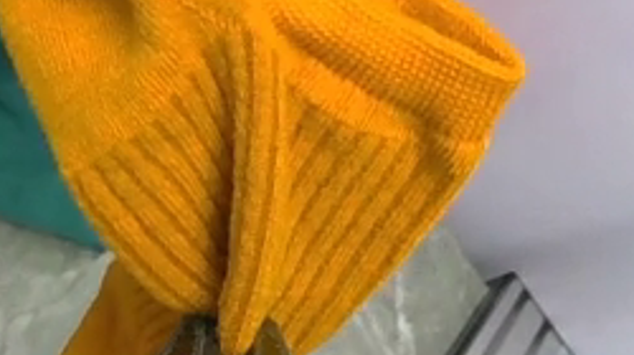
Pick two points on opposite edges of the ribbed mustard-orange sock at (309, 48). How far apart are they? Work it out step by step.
Real size ≈ 6.0 cm
Edge pixels: (27, 89), (484, 23)
Size in pixels = sqrt((484 - 27)^2 + (89 - 23)^2) = 462 px
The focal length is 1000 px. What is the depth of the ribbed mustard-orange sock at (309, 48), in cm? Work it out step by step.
Distance = focal length * real size / size in pixels = 1000 * 6.0 / 462 = 13.0 cm
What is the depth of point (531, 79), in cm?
68.1
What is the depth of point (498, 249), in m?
0.76
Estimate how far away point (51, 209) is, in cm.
46.7
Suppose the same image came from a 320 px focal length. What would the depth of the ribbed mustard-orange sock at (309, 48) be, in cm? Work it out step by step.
Distance = focal length * real size / size in pixels = 320 * 6.0 / 462 = 4.2 cm
